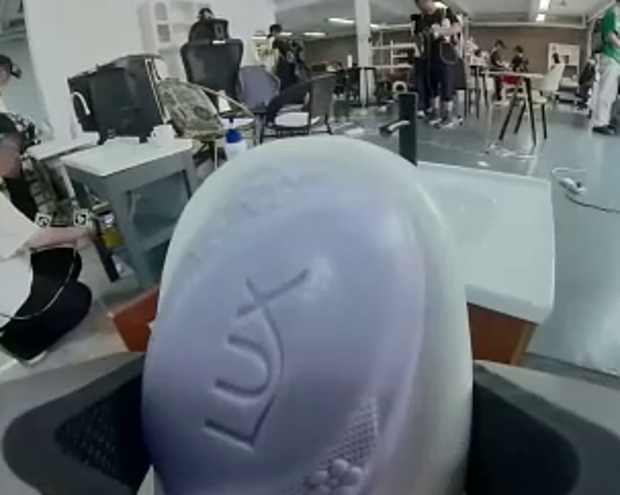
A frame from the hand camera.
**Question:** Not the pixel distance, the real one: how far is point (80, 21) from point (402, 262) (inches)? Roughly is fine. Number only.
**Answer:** 153

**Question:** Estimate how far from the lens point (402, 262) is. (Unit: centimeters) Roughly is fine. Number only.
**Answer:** 6

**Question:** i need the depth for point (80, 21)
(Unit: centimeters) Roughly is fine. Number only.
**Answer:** 220

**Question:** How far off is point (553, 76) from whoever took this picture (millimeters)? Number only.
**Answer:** 2027

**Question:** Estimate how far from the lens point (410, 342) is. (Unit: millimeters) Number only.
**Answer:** 62

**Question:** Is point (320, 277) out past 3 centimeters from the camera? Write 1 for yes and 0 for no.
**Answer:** 1

